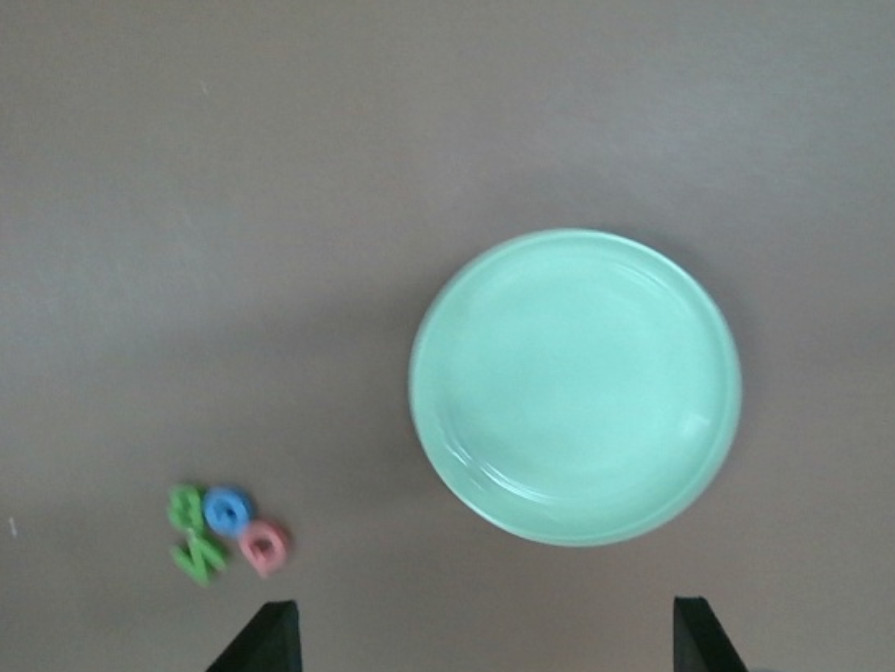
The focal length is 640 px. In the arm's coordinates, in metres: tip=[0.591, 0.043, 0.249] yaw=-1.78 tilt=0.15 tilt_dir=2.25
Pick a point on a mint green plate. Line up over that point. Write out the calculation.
Mint green plate: at (574, 384)
Spot straight below the gripper: (543, 382)
Gap right in the picture ~ 0.020 m
Gap up in the picture ~ -0.001 m
Picture right, in the arm's axes = (cos(yaw), sin(yaw)) = (cos(-1.78), sin(-1.78)) = (-0.208, -0.978)
Picture up, in the arm's axes = (-sin(yaw), cos(yaw)) = (0.978, -0.208)
Move = gap right * picture right + gap up * picture up = 0.020 * (-0.208, -0.978) + (-0.001) * (0.978, -0.208) = (-0.005, -0.019) m
Target = tip + move = (0.591, 0.043) + (-0.005, -0.019) = (0.586, 0.024) m
Distance to move = sqrt((-0.005)**2 + (-0.019)**2) = 0.01965 m
Lined up already (within 0.02 m)? 0.01965 < 0.02, so yes
